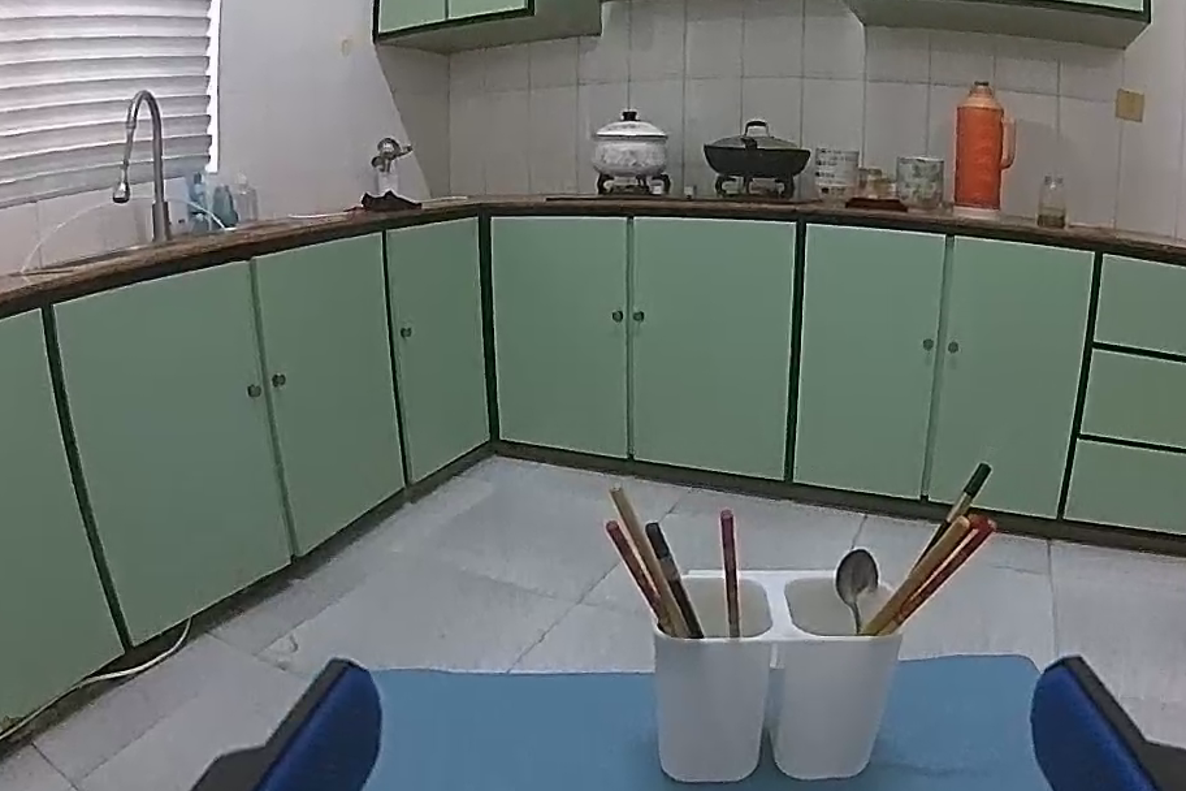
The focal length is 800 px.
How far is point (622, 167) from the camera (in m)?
2.21
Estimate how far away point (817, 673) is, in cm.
45.4
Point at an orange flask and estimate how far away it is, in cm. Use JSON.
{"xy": [979, 121], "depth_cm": 173.6}
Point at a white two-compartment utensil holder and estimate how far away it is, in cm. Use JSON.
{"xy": [821, 721], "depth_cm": 47.0}
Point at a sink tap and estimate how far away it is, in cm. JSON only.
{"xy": [142, 98], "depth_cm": 132.1}
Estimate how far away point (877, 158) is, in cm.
229.5
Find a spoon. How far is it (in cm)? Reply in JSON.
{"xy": [857, 580], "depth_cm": 49.8}
